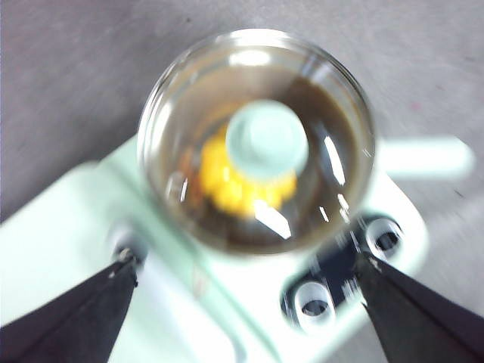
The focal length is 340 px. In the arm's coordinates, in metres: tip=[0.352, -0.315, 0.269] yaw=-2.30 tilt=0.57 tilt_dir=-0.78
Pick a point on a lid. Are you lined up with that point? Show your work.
Lid: pixel (255, 145)
Spot straight below the gripper: (245, 260)
Offset right in the image ≈ 0.006 m
Offset up in the image ≈ 0.063 m
Image right, in the arm's axes = (cos(yaw), sin(yaw)) = (cos(-2.30), sin(-2.30)) = (-0.666, -0.746)
Image up, in the arm's axes = (-sin(yaw), cos(yaw)) = (0.746, -0.666)
Move = offset right · image right + offset up · image up = 0.006 · (-0.666, -0.746) + 0.063 · (0.746, -0.666) = (0.043, -0.046) m
Goal = tip + move = (0.352, -0.315) + (0.043, -0.046) = (0.395, -0.361) m
Length of the move = √(0.043² + (-0.046)²) = 0.063 m
Lined up (within 0.02 m)? 0.063 ≥ 0.02, so no
